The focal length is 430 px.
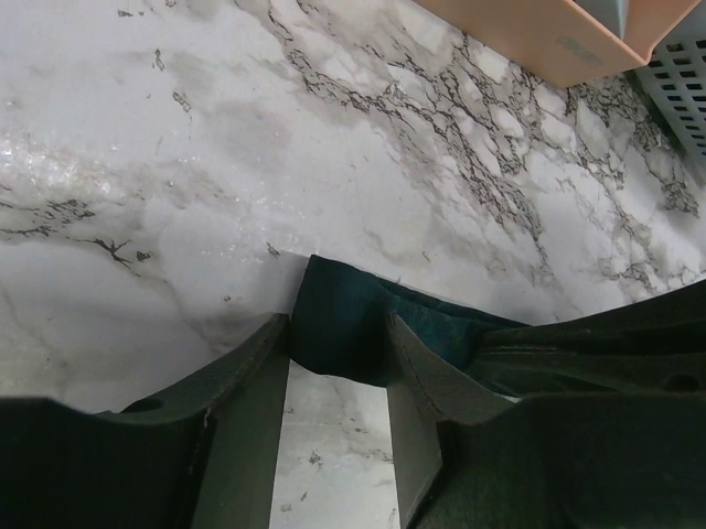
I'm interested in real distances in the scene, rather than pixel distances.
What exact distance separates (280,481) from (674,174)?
334 mm

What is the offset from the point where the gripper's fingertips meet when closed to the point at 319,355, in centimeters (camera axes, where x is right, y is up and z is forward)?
(-0.6, -1.1, 0.4)

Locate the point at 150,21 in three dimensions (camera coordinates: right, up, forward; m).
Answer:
(-0.060, 0.072, 0.124)

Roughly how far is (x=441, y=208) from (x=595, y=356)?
84 mm

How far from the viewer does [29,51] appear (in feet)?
0.359

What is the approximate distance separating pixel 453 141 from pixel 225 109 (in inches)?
3.96

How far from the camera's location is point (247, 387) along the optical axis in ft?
0.292

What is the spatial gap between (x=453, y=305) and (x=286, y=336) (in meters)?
0.088

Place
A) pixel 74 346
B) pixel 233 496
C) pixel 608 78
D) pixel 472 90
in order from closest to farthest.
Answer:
pixel 233 496 < pixel 74 346 < pixel 472 90 < pixel 608 78

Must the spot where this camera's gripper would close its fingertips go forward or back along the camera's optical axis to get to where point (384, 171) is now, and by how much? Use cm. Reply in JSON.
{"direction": "forward", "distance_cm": 2.3}

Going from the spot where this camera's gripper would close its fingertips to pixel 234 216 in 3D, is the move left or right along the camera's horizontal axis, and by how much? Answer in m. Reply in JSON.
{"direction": "left", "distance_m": 0.033}

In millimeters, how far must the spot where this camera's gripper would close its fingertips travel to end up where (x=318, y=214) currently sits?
41

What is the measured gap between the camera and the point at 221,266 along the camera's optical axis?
14.0cm

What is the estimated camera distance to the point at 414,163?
0.180 m

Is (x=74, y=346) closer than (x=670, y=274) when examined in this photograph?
Yes

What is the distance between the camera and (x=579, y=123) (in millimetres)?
241

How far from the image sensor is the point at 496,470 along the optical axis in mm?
45

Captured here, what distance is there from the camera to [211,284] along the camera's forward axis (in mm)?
139

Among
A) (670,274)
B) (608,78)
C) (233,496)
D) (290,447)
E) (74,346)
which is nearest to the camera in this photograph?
(233,496)

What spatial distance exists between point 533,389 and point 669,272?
0.711 ft

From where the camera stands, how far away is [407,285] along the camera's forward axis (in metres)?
0.183

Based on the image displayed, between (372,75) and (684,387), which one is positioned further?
(372,75)

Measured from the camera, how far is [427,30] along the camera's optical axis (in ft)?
0.584

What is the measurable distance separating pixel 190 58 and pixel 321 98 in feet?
0.148

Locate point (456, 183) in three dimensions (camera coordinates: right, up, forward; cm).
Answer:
(4.5, 3.9, 19.4)

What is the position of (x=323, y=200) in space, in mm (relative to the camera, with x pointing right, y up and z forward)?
(-12, 26, 158)
